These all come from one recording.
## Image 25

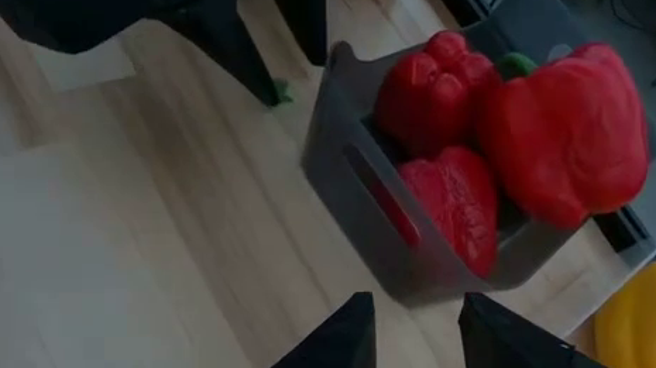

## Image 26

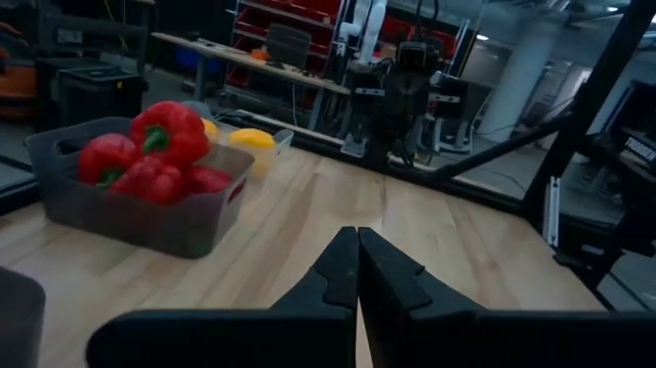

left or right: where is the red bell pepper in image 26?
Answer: Left.
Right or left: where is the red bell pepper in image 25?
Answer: Right.
